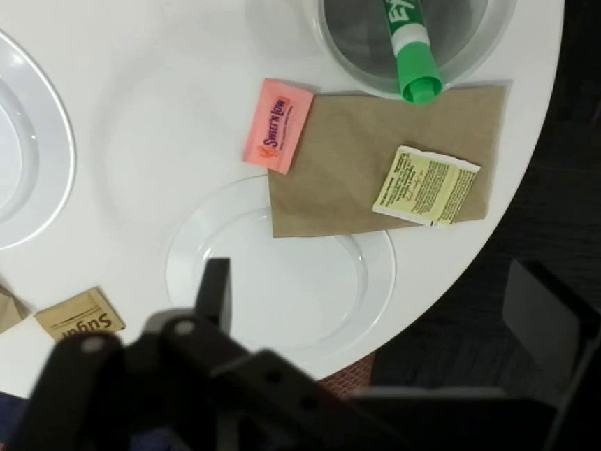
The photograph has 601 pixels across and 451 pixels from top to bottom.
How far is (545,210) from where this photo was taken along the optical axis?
4.241 feet

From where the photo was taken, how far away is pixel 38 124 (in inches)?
13.39

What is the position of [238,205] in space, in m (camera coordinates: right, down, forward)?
(-0.047, -0.015, 0.386)

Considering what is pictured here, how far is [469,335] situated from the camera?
4.924 ft

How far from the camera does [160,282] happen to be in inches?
16.34

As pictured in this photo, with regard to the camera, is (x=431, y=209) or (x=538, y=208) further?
(x=538, y=208)

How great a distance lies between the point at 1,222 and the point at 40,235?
29 mm

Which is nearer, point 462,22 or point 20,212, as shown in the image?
point 462,22

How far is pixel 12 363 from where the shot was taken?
44.3 cm

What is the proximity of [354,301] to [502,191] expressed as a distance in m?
0.15

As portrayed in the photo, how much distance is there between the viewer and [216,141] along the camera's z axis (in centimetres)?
36.1

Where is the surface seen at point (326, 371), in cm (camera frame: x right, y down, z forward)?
(2.4, 13.5, 47.8)

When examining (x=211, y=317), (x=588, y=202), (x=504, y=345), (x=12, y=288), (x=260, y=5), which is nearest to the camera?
(x=211, y=317)

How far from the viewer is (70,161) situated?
35.6 cm

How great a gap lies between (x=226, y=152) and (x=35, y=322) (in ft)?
0.74

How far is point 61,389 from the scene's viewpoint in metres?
0.09

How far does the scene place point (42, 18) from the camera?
312 millimetres

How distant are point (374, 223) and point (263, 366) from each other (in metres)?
0.31

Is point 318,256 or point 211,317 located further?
point 318,256

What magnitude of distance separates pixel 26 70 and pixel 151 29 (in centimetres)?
8.7

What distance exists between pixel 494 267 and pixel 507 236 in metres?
0.10

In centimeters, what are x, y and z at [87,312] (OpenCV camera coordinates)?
(-17.8, 7.2, 41.8)

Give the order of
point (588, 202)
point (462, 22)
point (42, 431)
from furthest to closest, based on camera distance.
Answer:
1. point (588, 202)
2. point (462, 22)
3. point (42, 431)
